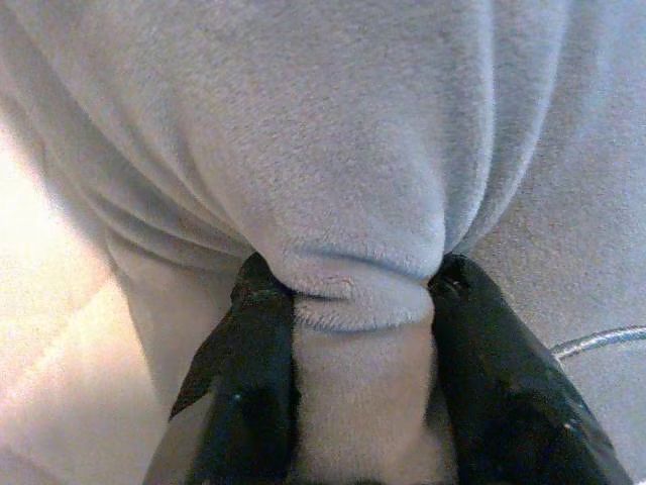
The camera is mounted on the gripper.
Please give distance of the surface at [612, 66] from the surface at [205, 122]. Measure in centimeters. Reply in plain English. A string stretched from the surface at [612, 66] to the surface at [205, 122] would measure 7.3 cm.
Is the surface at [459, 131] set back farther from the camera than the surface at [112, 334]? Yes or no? no
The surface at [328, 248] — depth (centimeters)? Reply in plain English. The surface at [328, 248] appears at a camera distance of 6.6 cm.
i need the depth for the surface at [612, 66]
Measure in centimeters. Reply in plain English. The estimated depth of the surface at [612, 66] from the camera is 7.5 cm.
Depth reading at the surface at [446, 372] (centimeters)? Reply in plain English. Looking through the camera, the surface at [446, 372] is about 7.0 cm away.
